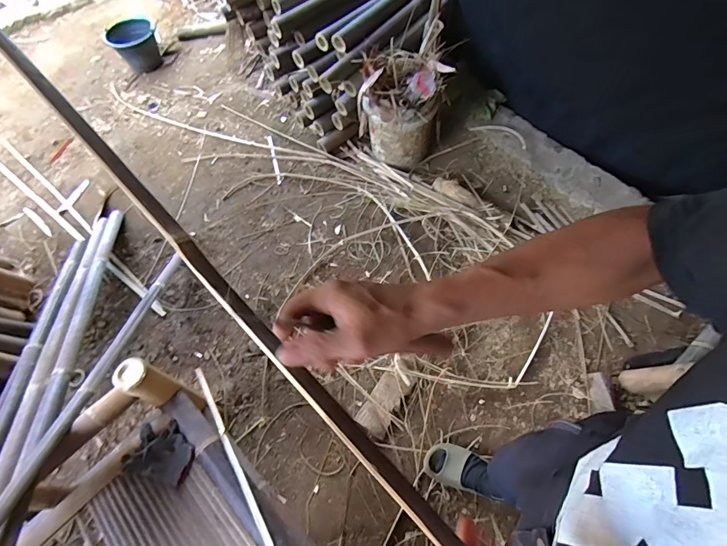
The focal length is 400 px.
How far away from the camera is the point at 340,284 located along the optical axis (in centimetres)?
33.7

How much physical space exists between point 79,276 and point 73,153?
0.959 meters

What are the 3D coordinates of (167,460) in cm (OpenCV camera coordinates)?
(-48.1, 45.9, 99.2)

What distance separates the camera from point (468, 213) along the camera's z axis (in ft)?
5.260

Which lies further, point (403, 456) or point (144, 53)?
point (144, 53)

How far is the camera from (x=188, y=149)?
6.382 ft

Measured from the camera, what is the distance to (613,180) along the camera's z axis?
1649mm

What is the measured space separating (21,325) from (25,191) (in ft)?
2.510

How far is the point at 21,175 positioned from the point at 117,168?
209.7 cm

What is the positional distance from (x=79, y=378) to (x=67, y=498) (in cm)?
58.7

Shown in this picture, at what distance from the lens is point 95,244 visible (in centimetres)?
159.5

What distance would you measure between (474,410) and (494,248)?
0.606 m

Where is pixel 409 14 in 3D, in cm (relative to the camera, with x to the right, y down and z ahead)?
(17.1, -96.6, 151.2)

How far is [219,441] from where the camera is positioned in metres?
1.010

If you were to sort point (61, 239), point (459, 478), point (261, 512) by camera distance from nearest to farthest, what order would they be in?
point (261, 512) → point (459, 478) → point (61, 239)

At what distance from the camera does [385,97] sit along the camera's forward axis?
4.888 ft

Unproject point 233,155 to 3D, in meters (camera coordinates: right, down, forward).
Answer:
(-0.625, -0.565, 1.935)

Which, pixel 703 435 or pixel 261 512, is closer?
pixel 703 435

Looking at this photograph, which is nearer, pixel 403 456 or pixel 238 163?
pixel 403 456

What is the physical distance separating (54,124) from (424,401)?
2.293 m

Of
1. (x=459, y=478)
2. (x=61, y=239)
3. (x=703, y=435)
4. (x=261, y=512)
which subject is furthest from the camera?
(x=61, y=239)

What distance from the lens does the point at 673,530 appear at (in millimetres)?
289

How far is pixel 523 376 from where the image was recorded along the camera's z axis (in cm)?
134.4
